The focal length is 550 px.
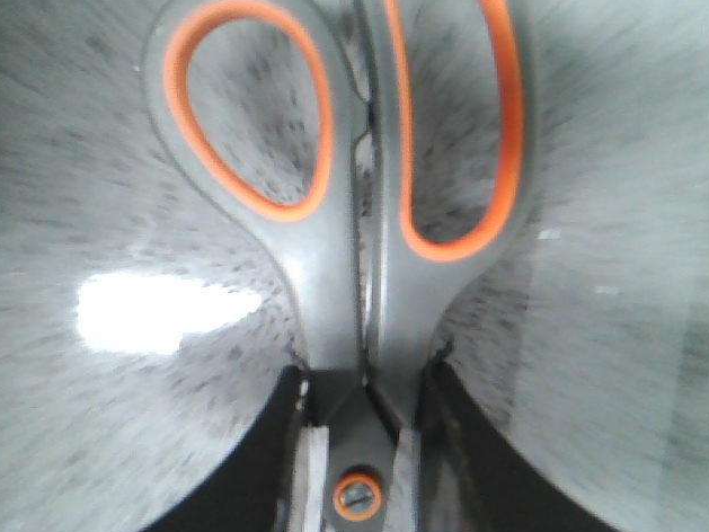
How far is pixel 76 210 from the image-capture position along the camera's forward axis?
0.157m

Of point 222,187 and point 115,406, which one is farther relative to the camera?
point 115,406

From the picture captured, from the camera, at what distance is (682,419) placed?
0.172 metres

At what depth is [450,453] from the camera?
8.2 centimetres

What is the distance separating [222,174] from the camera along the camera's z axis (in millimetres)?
101

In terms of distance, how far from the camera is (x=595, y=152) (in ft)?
0.540

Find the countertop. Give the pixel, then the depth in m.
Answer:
(130, 392), 0.162 m

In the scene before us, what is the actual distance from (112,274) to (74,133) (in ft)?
0.133

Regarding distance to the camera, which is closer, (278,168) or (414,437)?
(414,437)

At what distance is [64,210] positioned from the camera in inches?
6.17

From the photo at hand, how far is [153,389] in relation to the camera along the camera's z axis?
0.163 metres

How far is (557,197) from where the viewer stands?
165 millimetres

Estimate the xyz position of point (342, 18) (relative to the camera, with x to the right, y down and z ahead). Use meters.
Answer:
(-0.003, -0.064, 0.142)

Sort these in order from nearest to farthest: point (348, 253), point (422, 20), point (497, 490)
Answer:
1. point (497, 490)
2. point (348, 253)
3. point (422, 20)

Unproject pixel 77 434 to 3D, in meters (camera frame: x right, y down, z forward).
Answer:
(-0.080, 0.049, 0.162)

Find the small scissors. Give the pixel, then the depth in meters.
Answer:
[354,213], 0.100 meters

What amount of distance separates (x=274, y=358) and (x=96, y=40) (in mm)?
102

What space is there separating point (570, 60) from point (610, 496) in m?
0.133

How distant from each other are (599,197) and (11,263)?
171 millimetres
